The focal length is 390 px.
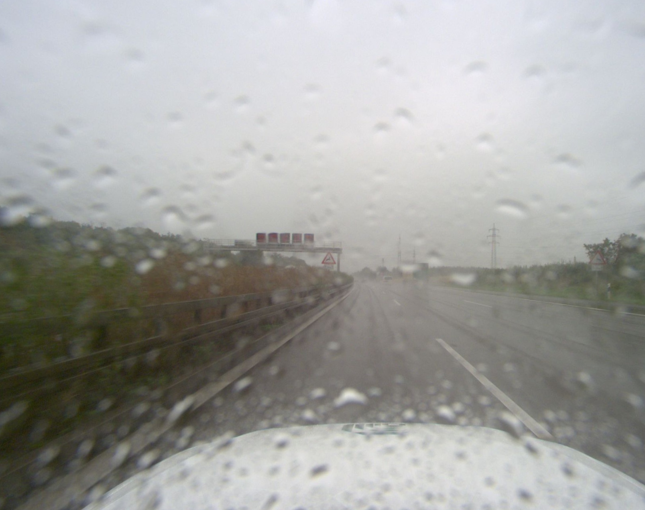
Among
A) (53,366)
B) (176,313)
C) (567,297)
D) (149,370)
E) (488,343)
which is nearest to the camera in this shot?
(53,366)

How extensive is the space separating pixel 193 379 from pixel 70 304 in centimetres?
228

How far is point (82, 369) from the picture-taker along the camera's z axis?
4.36 meters

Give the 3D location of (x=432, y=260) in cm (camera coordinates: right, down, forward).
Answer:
(1783, 89, 6035)

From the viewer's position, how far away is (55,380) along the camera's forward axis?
3.92 metres

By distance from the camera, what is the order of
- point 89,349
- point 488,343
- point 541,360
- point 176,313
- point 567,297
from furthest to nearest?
point 567,297 → point 488,343 → point 176,313 → point 541,360 → point 89,349

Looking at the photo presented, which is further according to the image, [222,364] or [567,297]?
[567,297]

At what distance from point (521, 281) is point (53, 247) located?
4700 centimetres

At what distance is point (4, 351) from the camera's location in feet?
12.7

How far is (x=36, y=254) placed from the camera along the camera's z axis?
432 cm

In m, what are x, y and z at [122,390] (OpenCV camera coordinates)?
(-2.38, 1.64, 4.96)

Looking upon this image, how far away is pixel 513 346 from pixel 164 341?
6.59 m

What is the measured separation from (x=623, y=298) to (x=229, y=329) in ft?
70.4

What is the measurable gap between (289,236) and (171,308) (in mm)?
24460

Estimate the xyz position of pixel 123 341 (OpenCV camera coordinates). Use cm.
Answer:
(-246, 108, 519)

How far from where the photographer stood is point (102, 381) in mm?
4220

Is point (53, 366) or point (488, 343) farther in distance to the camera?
point (488, 343)

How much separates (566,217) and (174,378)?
1102 inches

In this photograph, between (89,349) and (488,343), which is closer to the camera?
(89,349)

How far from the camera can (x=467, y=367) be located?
19.5ft

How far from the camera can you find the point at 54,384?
3.89 meters

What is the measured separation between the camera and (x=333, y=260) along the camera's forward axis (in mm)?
30908

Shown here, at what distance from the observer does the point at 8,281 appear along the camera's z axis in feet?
11.4
